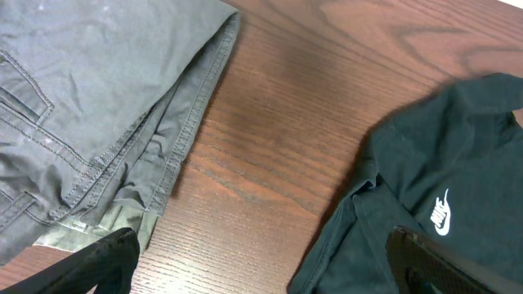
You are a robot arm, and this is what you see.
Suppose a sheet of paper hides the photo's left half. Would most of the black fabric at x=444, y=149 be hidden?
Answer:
No.
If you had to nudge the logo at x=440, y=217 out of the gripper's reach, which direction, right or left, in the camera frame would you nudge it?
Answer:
Right.
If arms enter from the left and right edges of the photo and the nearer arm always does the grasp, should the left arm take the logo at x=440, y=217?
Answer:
No.
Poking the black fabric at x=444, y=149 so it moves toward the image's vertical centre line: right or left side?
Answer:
Right.
